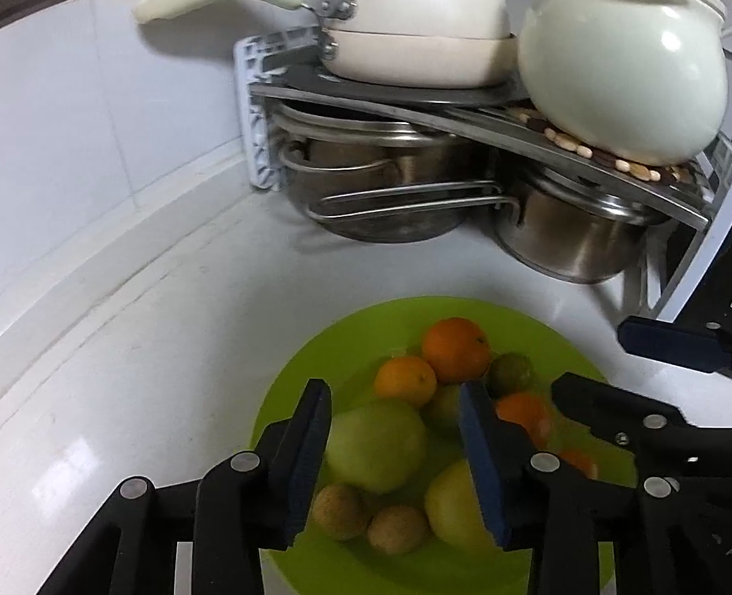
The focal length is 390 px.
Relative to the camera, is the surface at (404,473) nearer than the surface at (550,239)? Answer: yes
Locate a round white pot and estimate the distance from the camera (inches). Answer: (619,72), 5.9 in
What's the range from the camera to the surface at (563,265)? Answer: About 11.7 in from the camera.
